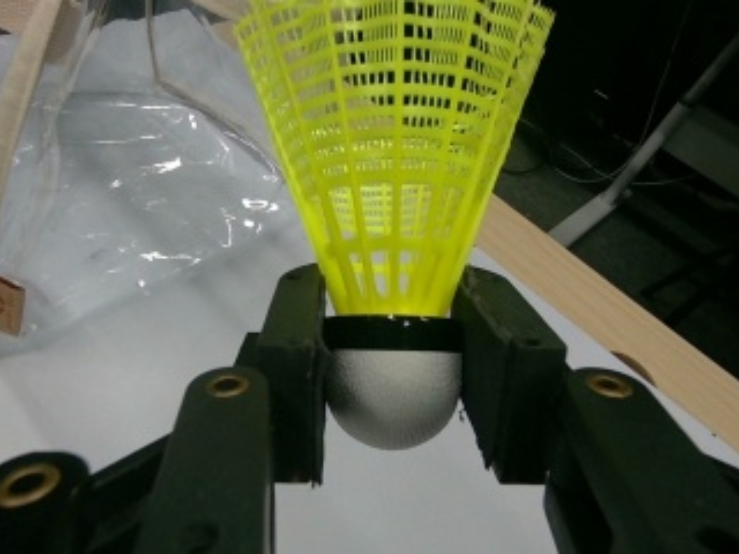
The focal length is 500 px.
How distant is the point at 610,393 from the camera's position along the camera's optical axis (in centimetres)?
7.0

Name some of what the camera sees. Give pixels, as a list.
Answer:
- yellow shuttlecock (391, 220)

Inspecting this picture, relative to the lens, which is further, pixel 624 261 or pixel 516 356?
pixel 624 261

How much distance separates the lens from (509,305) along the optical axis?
0.286 ft

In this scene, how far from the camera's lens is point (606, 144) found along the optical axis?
176.4 centimetres

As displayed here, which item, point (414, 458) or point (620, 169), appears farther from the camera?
point (620, 169)

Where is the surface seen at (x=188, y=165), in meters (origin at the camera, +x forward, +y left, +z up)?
(0.370, 0.136, 0.084)

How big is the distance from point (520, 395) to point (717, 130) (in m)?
1.514

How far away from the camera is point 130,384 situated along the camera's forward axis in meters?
0.258

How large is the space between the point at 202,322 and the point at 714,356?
1.378 metres

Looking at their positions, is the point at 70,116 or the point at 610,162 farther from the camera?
the point at 610,162

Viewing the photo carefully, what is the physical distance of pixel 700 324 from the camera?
1331mm

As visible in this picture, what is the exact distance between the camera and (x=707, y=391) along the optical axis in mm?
385

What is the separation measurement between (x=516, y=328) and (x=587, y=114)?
191.2 cm

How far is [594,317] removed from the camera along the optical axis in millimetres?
406

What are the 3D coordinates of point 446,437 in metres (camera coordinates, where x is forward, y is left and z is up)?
(0.285, -0.043, -0.091)

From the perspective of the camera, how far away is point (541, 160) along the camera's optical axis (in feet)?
5.445

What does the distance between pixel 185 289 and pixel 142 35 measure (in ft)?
0.988
